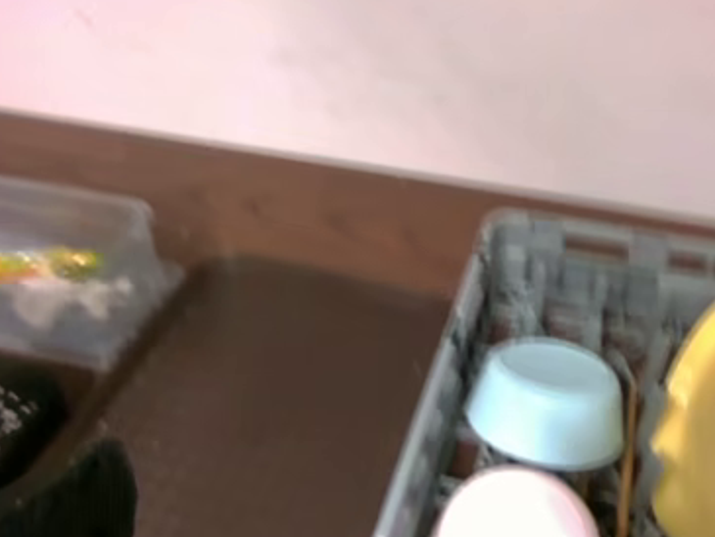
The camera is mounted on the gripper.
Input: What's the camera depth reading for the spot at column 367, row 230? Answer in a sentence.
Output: The camera is separated from the spot at column 367, row 230 by 0.744 meters.
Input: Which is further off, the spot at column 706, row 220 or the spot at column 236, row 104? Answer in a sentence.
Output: Checking the spot at column 706, row 220 against the spot at column 236, row 104, the farther from the camera turns out to be the spot at column 236, row 104.
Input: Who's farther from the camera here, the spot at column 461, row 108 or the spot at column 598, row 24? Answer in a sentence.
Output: Comparing the spot at column 598, row 24 and the spot at column 461, row 108, the more distant object is the spot at column 461, row 108.
